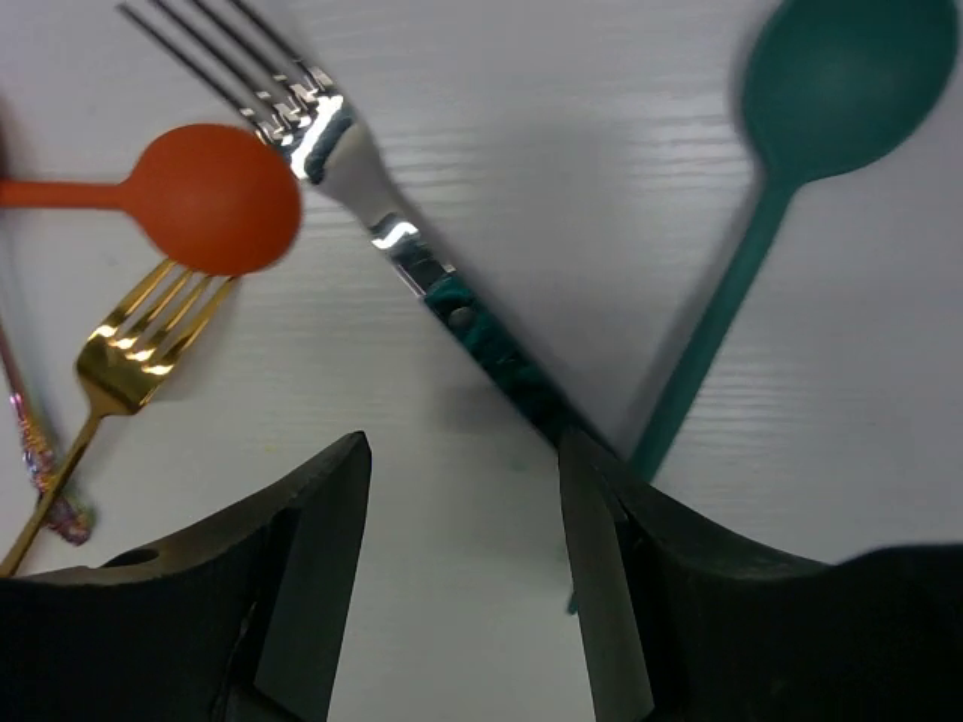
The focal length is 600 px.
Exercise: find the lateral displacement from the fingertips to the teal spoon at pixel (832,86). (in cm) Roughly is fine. Right 8 cm
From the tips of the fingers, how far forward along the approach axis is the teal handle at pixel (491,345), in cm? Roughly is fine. 3 cm
